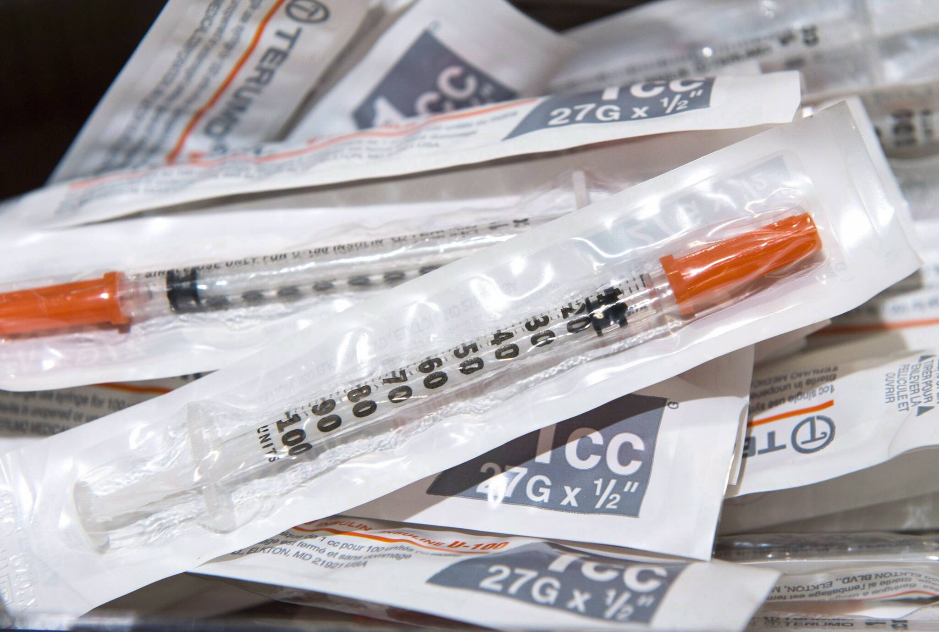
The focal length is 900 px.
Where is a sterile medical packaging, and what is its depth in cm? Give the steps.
Location: (496, 577)
Endpoints: (200, 567), (759, 600)
Size in the image = √((759 - 200)² + (600 - 567)²) = 560 px
Real size ≈ 8.8 cm
Depth = focal length × real size / size in the image = 900 × 8.8 / 560 = 14.1 cm
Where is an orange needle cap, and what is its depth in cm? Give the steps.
Location: (738, 262)
Endpoints: (672, 290), (817, 228)
Size in the image = √((817 - 672)² + (290 - 228)²) = 158 px
Real size ≈ 2.6 cm
Depth = focal length × real size / size in the image = 900 × 2.6 / 158 = 14.8 cm
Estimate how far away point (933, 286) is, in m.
0.184
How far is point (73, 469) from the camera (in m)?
0.158
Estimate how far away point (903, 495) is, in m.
0.167
